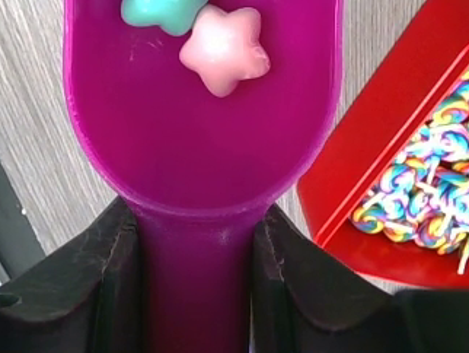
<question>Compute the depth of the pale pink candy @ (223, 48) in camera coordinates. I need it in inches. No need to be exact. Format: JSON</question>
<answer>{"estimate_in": 5}</answer>
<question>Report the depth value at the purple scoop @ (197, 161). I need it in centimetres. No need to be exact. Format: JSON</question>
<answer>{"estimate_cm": 12}</answer>
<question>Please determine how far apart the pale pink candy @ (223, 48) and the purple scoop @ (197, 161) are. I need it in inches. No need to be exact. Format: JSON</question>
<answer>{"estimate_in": 1}</answer>
